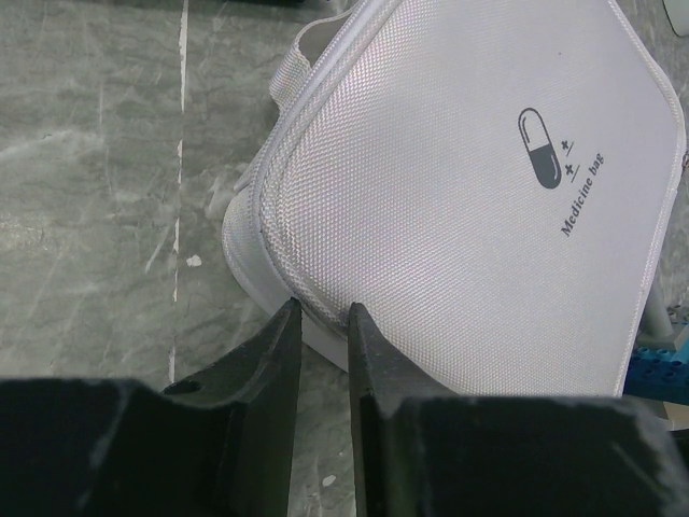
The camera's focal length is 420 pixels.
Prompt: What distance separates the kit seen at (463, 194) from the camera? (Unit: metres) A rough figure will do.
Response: 0.18

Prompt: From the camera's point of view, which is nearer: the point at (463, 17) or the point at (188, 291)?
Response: point at (463, 17)

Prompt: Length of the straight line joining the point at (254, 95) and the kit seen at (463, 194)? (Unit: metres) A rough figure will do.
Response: 0.13

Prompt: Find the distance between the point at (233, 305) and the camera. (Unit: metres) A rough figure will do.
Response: 0.22

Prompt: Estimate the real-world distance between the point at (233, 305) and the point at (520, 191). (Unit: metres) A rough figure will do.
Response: 0.15

